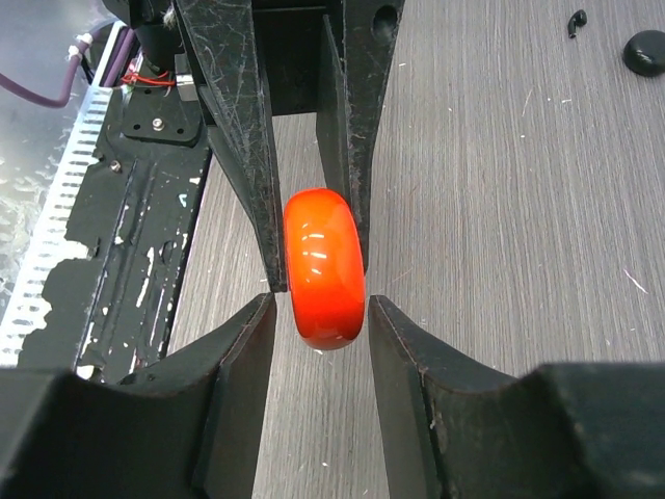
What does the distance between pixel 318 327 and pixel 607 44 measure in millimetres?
492

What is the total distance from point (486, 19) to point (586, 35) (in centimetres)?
10.6

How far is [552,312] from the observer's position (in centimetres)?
32.6

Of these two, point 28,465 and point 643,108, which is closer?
point 28,465

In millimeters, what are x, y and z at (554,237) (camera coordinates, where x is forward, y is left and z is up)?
(348, -195, 14)

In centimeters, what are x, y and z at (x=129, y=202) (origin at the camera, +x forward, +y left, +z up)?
(34.7, 16.9, 4.4)

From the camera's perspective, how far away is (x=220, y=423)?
75 millimetres

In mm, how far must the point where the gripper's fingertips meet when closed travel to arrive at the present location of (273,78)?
87

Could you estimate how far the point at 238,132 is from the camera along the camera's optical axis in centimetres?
11.7

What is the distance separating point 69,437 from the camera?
0.122ft

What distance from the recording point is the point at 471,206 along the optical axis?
0.36 meters

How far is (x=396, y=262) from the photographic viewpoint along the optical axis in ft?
1.11

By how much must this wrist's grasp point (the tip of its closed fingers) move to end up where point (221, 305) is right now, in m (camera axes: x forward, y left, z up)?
(0.173, 0.081, -0.022)

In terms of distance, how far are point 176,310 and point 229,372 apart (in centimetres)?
26.0

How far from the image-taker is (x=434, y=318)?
32.2cm

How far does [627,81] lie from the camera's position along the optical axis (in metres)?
0.41

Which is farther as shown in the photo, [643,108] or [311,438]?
[643,108]

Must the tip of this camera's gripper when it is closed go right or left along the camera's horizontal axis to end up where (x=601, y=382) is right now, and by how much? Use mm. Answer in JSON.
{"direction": "right", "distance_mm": 25}

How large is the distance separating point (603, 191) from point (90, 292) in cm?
44.6

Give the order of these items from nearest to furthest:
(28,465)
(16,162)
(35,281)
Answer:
(28,465), (35,281), (16,162)

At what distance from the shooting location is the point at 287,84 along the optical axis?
0.16 meters

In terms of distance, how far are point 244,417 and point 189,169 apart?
30.6 cm

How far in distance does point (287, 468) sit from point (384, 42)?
0.27 meters

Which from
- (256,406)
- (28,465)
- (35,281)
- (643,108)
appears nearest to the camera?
(28,465)

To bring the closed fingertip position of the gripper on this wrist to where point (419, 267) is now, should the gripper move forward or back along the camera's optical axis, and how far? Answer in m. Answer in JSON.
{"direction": "forward", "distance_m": 0.187}

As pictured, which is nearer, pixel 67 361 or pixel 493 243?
pixel 67 361

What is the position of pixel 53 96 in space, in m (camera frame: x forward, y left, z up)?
(0.383, 0.260, 0.150)
